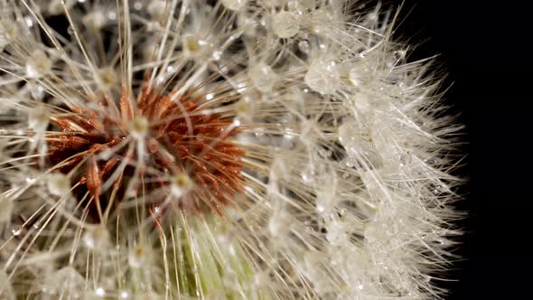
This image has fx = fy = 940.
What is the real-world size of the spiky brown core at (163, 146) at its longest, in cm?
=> Best guess, 1.4 cm.
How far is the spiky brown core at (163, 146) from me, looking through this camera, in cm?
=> Somewhere near 6.8 cm.
